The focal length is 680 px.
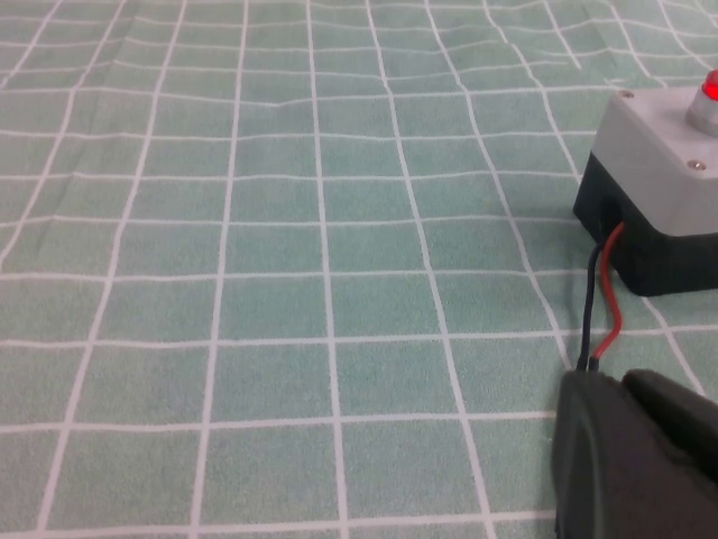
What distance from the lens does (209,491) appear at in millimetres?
230

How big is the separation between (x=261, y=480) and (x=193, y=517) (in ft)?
0.082

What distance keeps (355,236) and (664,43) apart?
0.332 m

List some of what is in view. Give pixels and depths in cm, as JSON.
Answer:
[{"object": "glowing button switch", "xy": [709, 89], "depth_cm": 28.3}]

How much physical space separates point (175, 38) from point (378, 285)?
0.941 feet

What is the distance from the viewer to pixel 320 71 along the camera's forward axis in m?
0.459

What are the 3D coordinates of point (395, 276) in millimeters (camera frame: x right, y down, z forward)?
(20, -1, 312)

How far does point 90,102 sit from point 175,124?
60 millimetres

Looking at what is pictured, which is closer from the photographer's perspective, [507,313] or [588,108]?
[507,313]

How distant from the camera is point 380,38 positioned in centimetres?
50.2

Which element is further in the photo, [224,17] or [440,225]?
[224,17]

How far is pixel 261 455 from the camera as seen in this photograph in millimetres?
241

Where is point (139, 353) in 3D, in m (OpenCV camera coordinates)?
(-0.085, 0.030, 0.274)

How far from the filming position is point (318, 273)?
1.023 feet

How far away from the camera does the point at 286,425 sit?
0.251 metres

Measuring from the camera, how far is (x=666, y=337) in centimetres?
29.0

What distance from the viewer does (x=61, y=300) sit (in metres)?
0.295

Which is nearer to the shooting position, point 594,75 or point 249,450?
point 249,450
